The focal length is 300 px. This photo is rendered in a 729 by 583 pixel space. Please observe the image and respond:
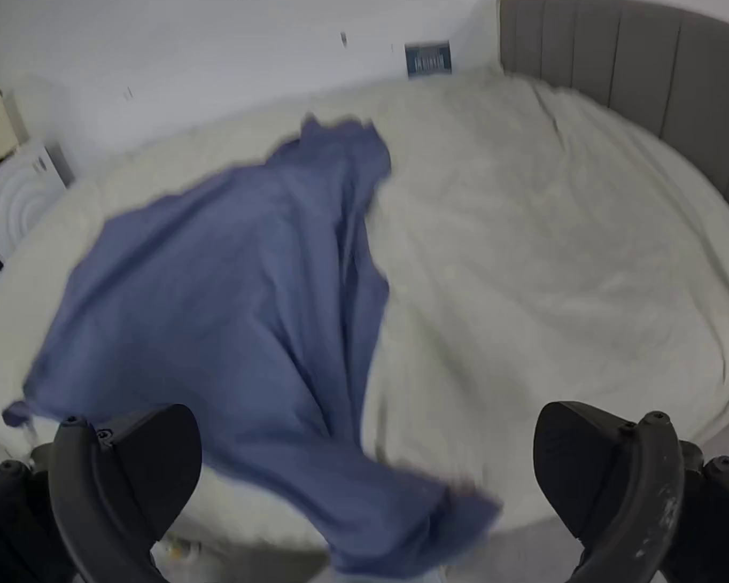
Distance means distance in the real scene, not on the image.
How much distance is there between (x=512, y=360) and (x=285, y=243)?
0.269 meters

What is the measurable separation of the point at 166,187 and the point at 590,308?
29.78 inches

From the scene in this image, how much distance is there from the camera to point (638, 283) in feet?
0.740

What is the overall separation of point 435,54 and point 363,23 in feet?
0.980

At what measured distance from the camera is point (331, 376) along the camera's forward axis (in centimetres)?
23.8

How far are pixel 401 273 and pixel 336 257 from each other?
0.071 metres

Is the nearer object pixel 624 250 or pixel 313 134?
pixel 624 250

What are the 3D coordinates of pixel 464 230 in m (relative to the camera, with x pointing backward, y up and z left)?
(-0.315, 0.065, -0.110)

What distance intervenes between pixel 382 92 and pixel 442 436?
2.857ft

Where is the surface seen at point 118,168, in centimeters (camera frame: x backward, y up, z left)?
(-84.1, 43.8, 94.4)

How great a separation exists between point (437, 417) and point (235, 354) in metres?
0.183

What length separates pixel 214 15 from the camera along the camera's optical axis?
0.702 metres

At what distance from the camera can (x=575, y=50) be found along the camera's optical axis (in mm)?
424

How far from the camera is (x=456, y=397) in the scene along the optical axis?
0.698ft

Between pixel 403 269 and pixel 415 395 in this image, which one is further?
pixel 403 269

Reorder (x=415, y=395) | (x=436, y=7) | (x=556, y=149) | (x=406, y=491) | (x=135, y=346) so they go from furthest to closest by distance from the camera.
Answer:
(x=436, y=7) → (x=556, y=149) → (x=135, y=346) → (x=415, y=395) → (x=406, y=491)

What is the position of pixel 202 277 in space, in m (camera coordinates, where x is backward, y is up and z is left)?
(-0.337, 0.013, 0.197)

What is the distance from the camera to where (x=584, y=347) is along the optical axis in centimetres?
21.0

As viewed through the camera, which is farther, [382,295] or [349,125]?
[349,125]

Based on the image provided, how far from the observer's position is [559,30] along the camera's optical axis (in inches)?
17.51

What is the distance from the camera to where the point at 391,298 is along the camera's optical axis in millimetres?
275

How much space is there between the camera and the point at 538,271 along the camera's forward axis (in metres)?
0.265

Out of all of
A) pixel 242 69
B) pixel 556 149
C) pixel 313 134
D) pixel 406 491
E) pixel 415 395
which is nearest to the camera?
pixel 406 491
